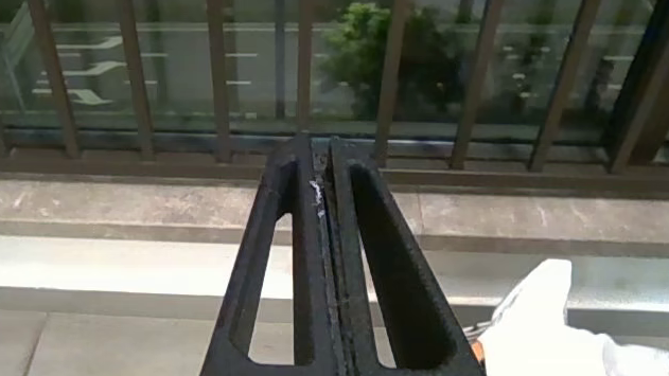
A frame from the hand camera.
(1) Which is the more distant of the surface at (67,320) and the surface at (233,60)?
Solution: surface at (67,320)
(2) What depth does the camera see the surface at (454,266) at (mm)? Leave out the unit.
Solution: 1197
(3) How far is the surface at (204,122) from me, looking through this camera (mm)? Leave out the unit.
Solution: 1111
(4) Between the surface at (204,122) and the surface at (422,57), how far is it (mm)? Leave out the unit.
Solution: 355
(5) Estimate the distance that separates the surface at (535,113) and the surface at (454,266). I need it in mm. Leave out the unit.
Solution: 280
